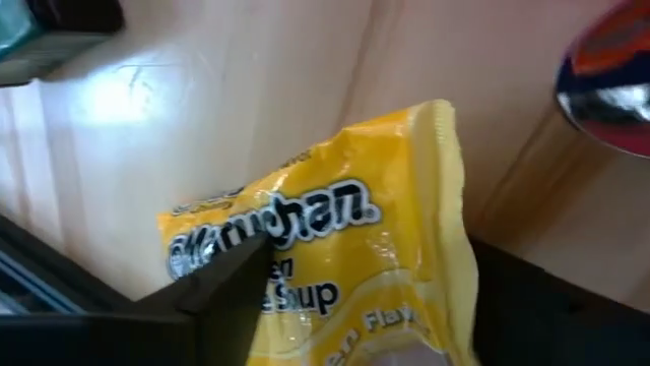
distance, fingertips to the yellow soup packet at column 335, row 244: 0.026 meters
